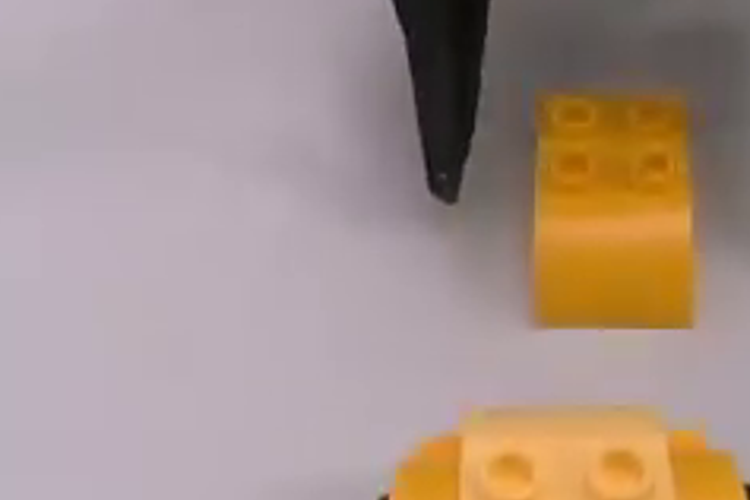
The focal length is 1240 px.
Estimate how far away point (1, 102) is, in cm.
32.4
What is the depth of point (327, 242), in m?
0.277
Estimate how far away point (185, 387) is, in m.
0.250
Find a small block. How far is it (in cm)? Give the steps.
Pixel: (609, 213)
Edges: (615, 93), (615, 327)
Apparent span = 327 − 93 = 234 px
Real span ≈ 5.0 cm
Distance from the camera = focal length × real span / apparent span = 1240 × 5.0 / 234 = 26.5 cm
